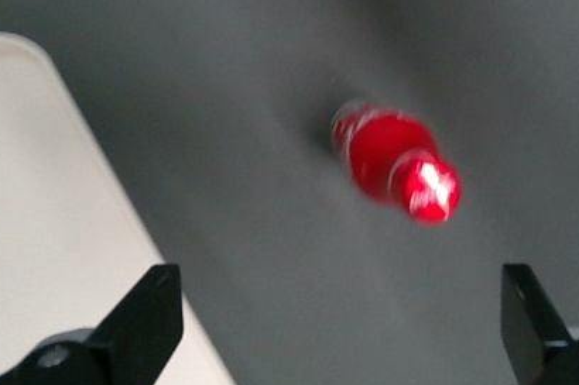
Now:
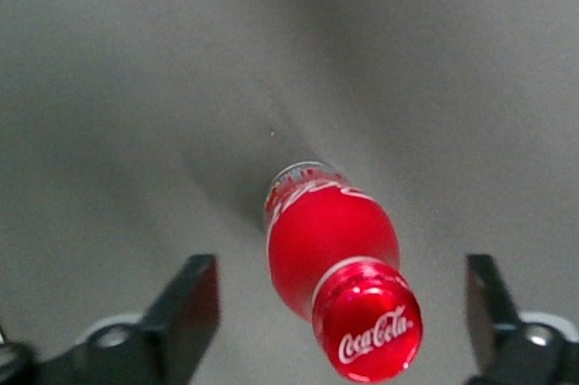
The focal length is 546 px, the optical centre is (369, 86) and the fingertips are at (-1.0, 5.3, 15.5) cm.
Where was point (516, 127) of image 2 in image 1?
[526, 69]
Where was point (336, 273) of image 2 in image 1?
[403, 160]
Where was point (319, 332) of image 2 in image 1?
[395, 194]
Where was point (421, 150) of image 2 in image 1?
[450, 89]
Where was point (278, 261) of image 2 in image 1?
[357, 163]
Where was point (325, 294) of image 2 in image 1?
[398, 172]
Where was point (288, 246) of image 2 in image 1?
[366, 149]
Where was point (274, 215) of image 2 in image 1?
[349, 132]
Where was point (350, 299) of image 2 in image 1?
[414, 173]
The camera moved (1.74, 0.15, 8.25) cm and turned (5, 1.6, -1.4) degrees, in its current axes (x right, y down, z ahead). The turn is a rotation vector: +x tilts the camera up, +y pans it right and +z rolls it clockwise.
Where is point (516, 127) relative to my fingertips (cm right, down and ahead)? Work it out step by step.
In image 1: (526, 69)
Lens distortion: small
With the camera's turn undone = (526, 69) rotated by (-5, -1.6, 1.4) degrees = (510, 120)
Shift in y = 120 - 127 = -7 px, too small to triangulate
Depth ≈ 33.6 cm
Right of the camera = (x - centre x) * depth / focal length = (516 - 369) * 33.6 / 546 = 9.0 cm
Down from the camera = (y - centre y) * depth / focal length = (127 - 86) * 33.6 / 546 = 2.5 cm
Offset = (right, down, depth) - fingertips = (9.0, 2.5, 33.6) - (-1.0, 5.3, 15.5) = (10.0, -2.8, 18.1) cm
Between the fingers? no
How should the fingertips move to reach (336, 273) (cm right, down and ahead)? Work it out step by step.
In image 1: (403, 160)
Lens distortion: small
With the camera's turn undone = (403, 160) rotated by (-5, -1.6, 1.4) degrees = (386, 210)
Shift in y = 210 - 273 = -63 px
Pixels from centre = 210 - 86 = 124 px
Depth = (focal length * move down - pixels from centre * move ahead) / shift = (546 * 0.15 - 124 * 8.25) / (-63) = (81.9 - 1023) / (-63) = -941.1 / (-63) = 14.9 cm
Right of the camera = (x - centre x) * depth / focal length = (336 - 369) * 14.9 / 546 = -0.9 cm
Down from the camera = (y - centre y) * depth / focal length = (273 - 86) * 14.9 / 546 = 5.1 cm
Offset = (right, down, depth) - fingertips = (-0.9, 5.1, 14.9) - (-1.0, 5.3, 15.5) = (0.1, -0.2, -0.6) cm
Between the fingers? yes
